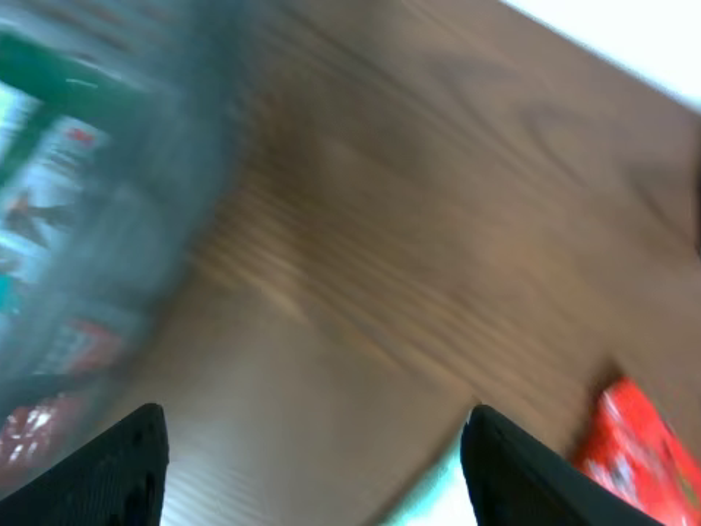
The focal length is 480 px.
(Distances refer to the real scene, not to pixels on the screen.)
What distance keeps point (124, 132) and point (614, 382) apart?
0.430m

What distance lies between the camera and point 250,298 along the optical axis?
1.131 feet

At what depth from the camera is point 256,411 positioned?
0.329 metres

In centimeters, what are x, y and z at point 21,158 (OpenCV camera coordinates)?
(-22.8, -7.2, 30.8)

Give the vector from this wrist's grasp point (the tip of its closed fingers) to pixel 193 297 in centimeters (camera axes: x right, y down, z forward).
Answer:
(-10.5, -0.9, 24.0)

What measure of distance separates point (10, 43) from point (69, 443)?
11.11 inches

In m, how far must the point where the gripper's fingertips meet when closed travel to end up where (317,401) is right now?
0.255

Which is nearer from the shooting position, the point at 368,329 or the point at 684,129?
the point at 368,329

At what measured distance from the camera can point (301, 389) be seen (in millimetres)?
340

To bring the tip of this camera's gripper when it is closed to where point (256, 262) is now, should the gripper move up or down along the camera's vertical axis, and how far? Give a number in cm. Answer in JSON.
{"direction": "up", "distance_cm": 3.4}

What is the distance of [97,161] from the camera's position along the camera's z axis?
1.049ft

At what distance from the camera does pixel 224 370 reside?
33.0cm

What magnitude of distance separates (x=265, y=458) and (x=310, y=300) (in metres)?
0.115

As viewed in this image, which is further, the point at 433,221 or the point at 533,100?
the point at 533,100

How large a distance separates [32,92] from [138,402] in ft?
0.755

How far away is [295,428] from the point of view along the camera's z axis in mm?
333

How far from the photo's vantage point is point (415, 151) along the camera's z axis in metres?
0.403

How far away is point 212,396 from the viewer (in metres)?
0.324

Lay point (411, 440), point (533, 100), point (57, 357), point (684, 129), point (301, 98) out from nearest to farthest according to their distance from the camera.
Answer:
1. point (57, 357)
2. point (411, 440)
3. point (301, 98)
4. point (533, 100)
5. point (684, 129)

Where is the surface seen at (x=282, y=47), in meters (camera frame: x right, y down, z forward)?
(-0.058, -0.181, 0.394)

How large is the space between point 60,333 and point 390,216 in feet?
0.837

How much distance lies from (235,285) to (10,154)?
7.09 inches

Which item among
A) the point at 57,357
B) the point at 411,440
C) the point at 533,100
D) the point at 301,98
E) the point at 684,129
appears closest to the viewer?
the point at 57,357

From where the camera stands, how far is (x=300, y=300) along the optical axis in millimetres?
353

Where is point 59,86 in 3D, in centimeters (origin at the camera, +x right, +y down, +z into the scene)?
(-20.8, -12.6, 32.0)

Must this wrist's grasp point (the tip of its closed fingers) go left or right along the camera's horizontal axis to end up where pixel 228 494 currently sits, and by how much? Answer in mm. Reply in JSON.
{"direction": "left", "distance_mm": 74}

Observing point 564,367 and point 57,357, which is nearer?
point 57,357
